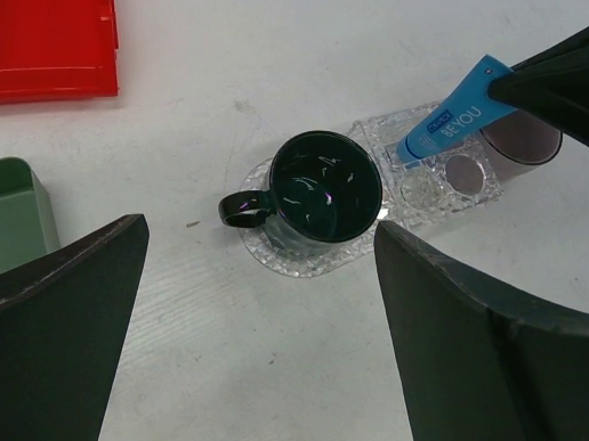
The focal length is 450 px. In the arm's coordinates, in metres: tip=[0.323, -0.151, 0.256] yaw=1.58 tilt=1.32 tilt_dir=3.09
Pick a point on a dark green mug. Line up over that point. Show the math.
Dark green mug: at (320, 199)
Spot straight below the gripper: (204, 317)
Gap right in the image ~ 0.094 m
Gap up in the image ~ 0.103 m
Image right, in the arm's axes = (cos(yaw), sin(yaw)) = (cos(1.58), sin(1.58)) = (-0.009, 1.000)
Image up, in the arm's axes = (-sin(yaw), cos(yaw)) = (-1.000, -0.009)
Move = gap right * image right + gap up * image up = 0.094 * (-0.009, 1.000) + 0.103 * (-1.000, -0.009) = (-0.104, 0.093) m
Target = tip + move = (0.323, -0.151) + (-0.104, 0.093) = (0.219, -0.058) m
Length of the move = sqrt((-0.104)**2 + 0.093**2) = 0.140 m
Lined up to begin with (within 0.02 m)? 0.140 >= 0.02, so no
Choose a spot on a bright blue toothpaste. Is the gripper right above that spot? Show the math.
Bright blue toothpaste: at (467, 109)
Spot straight below the gripper: (204, 317)
Gap right in the image ~ 0.168 m
Gap up in the image ~ 0.133 m
Image right, in the arm's axes = (cos(yaw), sin(yaw)) = (cos(1.58), sin(1.58)) = (-0.009, 1.000)
Image up, in the arm's axes = (-sin(yaw), cos(yaw)) = (-1.000, -0.009)
Move = gap right * image right + gap up * image up = 0.168 * (-0.009, 1.000) + 0.133 * (-1.000, -0.009) = (-0.135, 0.167) m
Target = tip + move = (0.323, -0.151) + (-0.135, 0.167) = (0.188, 0.016) m
Length of the move = sqrt((-0.135)**2 + 0.167**2) = 0.215 m
Lined up (within 0.02 m)? 0.215 >= 0.02, so no
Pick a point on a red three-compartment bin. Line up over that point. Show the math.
Red three-compartment bin: at (16, 26)
Spot straight below the gripper: (204, 317)
Gap right in the image ~ -0.198 m
Gap up in the image ~ 0.255 m
Image right, in the arm's axes = (cos(yaw), sin(yaw)) = (cos(1.58), sin(1.58)) = (-0.009, 1.000)
Image up, in the arm's axes = (-sin(yaw), cos(yaw)) = (-1.000, -0.009)
Move = gap right * image right + gap up * image up = -0.198 * (-0.009, 1.000) + 0.255 * (-1.000, -0.009) = (-0.253, -0.200) m
Target = tip + move = (0.323, -0.151) + (-0.253, -0.200) = (0.070, -0.351) m
Length of the move = sqrt((-0.253)**2 + (-0.200)**2) = 0.323 m
Lined up to begin with (within 0.02 m)? 0.323 >= 0.02, so no
